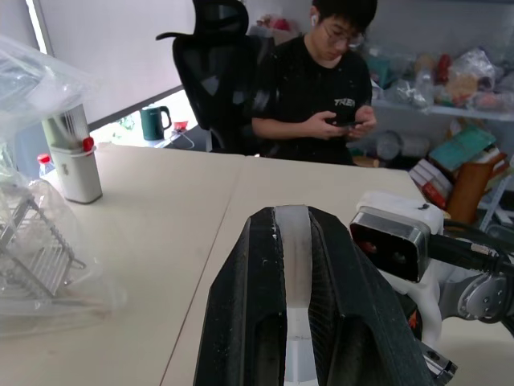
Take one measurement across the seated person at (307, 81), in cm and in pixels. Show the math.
Actual size ≈ 37.8 cm
Edges: (256, 81), (371, 82)
Size in the image = √((371 − 256)² + (82 − 81)²) = 115 px
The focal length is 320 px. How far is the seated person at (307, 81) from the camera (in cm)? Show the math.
Distance = focal length × actual size / size in the image = 320 × 37.8 / 115 = 105.2 cm
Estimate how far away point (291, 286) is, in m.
0.09
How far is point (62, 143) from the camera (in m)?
0.50
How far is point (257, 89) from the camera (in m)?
1.02
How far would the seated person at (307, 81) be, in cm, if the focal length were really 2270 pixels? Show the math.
Distance = focal length × actual size / size in the image = 2270 × 37.8 / 115 = 746.1 cm
